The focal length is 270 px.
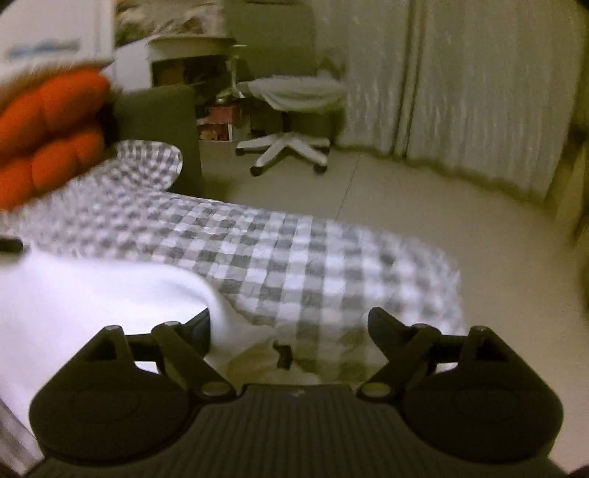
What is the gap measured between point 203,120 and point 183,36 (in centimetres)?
79.3

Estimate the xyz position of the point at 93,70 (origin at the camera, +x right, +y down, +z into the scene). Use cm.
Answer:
(-48.3, -41.7, 41.5)

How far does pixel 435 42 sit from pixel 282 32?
84.1 cm

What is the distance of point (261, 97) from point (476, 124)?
3.979ft

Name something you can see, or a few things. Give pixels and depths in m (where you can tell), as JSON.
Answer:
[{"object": "office chair", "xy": [294, 107], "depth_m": 1.060}, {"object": "checked bedspread", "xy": [287, 254], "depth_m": 0.256}, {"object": "white garment", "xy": [92, 291]}, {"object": "orange cushion", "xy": [48, 129]}]

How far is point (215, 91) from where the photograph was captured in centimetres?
153.6

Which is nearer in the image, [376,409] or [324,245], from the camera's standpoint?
[376,409]

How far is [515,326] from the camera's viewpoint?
0.628 m

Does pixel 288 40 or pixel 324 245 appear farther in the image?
pixel 288 40

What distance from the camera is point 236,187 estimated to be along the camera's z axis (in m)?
1.192

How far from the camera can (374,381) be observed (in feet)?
0.198

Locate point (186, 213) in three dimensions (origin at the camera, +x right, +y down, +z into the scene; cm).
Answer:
(-13.6, -3.9, 32.0)

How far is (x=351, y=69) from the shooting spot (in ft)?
4.354

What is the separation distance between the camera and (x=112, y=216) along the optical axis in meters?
0.312

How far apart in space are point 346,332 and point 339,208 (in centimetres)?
93.2

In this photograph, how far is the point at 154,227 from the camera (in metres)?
0.293

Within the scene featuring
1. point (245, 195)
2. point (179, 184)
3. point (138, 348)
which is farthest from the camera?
point (245, 195)

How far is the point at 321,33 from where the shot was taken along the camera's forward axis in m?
1.234
